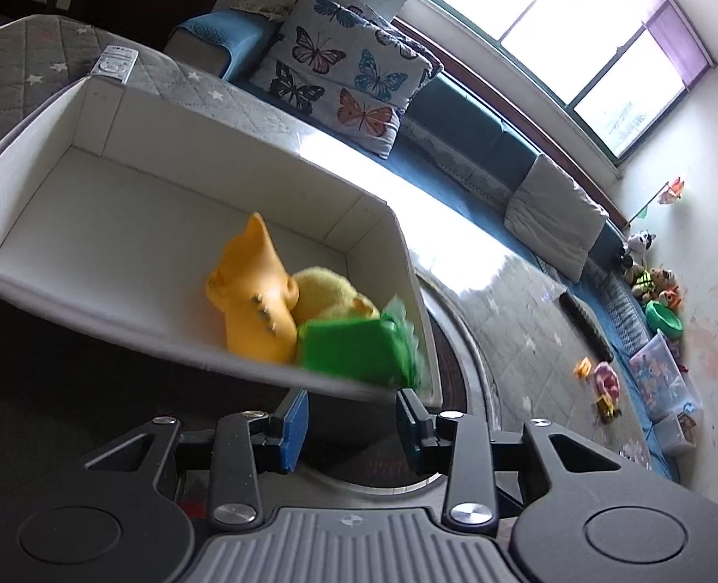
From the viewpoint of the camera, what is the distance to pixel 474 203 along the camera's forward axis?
71.23 inches

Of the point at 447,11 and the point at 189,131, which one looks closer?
the point at 189,131

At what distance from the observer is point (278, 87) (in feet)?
4.383

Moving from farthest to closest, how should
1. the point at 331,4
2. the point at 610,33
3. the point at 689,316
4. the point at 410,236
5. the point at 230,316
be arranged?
1. the point at 610,33
2. the point at 689,316
3. the point at 331,4
4. the point at 410,236
5. the point at 230,316

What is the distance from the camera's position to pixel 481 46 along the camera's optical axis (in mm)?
2042

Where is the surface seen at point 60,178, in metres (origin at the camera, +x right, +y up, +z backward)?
(-0.217, 0.084, -0.229)

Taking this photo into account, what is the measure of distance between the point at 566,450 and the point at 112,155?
33.7cm

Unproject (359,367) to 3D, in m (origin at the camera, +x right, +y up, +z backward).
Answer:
(0.000, -0.041, -0.214)

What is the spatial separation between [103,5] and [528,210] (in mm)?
2569

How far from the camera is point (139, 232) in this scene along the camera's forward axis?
0.250m

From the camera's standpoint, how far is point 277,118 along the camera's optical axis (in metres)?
0.496

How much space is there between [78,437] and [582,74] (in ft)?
10.214

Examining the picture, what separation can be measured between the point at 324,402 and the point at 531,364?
0.355m

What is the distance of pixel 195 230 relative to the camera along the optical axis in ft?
0.927

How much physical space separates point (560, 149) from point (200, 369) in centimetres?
257.7

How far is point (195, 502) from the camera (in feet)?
0.544

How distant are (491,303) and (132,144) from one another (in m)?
0.435

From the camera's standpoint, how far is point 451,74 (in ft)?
6.389

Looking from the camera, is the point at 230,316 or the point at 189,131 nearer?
the point at 230,316

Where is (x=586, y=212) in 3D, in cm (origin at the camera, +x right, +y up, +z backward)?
(120.4, 42.4, -187.8)

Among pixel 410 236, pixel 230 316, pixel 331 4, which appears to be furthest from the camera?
pixel 331 4

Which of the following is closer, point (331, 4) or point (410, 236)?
point (410, 236)

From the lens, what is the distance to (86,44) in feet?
1.193
